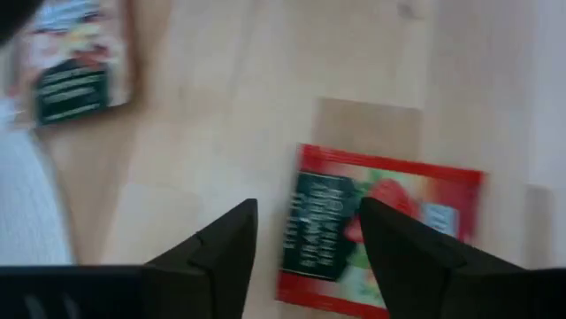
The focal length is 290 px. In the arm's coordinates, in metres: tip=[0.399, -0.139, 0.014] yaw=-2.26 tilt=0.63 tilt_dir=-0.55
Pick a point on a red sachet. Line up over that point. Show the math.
Red sachet: pixel (328, 227)
Spot straight below the gripper: (311, 215)
Gap right in the picture: about 0.007 m
Gap up in the picture: about -0.006 m
Picture right, in the arm's axes = (cos(yaw), sin(yaw)) = (cos(-2.26), sin(-2.26)) = (-0.636, -0.772)
Picture up, in the arm's axes = (-sin(yaw), cos(yaw)) = (0.772, -0.636)
Move = gap right * picture right + gap up * picture up = 0.007 * (-0.636, -0.772) + (-0.006) * (0.772, -0.636) = (-0.009, -0.002) m
Goal = tip + move = (0.399, -0.139) + (-0.009, -0.002) = (0.390, -0.141) m
Length of the move = sqrt((-0.009)^2 + (-0.002)^2) = 0.009 m
Already lined up (within 0.02 m)? 0.009 < 0.02, so yes
